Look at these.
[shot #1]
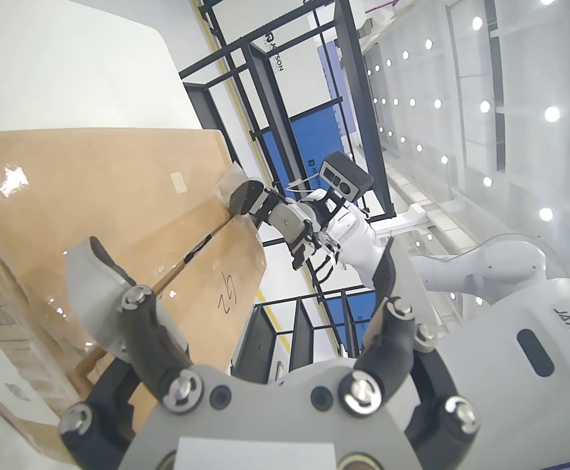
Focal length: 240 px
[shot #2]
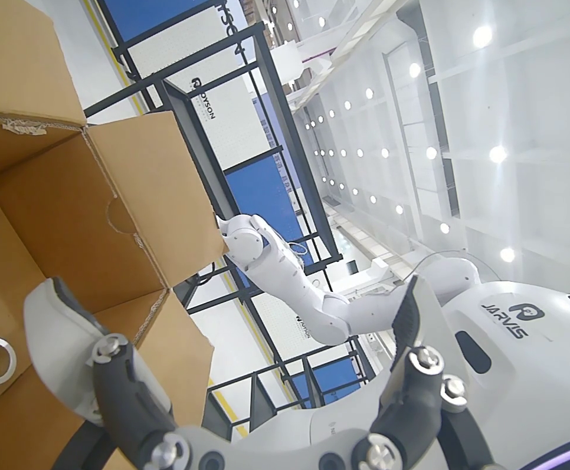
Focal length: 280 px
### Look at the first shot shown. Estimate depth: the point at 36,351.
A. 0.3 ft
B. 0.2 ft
A

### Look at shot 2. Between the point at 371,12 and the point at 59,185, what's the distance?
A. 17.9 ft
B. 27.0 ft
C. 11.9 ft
A

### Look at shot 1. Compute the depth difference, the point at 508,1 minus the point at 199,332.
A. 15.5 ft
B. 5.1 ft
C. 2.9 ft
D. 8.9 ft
D

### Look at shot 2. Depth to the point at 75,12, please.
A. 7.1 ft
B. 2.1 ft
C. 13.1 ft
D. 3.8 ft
A

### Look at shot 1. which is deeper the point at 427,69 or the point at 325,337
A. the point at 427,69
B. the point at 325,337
A

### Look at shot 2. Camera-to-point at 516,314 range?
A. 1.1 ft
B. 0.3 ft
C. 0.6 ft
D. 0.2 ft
A

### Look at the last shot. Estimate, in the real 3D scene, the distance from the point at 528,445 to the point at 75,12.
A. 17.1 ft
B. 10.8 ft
B

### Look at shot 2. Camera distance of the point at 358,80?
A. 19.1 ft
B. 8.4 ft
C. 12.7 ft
A

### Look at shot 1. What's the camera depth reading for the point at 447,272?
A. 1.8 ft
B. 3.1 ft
A

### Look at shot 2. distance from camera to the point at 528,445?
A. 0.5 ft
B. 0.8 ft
B

